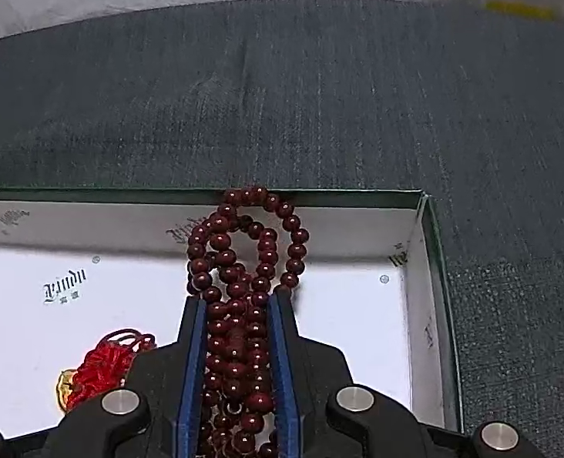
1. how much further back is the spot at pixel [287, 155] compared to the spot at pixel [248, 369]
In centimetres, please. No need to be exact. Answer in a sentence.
It's 11 centimetres deeper.
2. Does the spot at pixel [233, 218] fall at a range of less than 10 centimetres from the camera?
No
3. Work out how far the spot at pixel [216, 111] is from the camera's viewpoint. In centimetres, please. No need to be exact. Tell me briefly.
Somewhere near 24 centimetres.
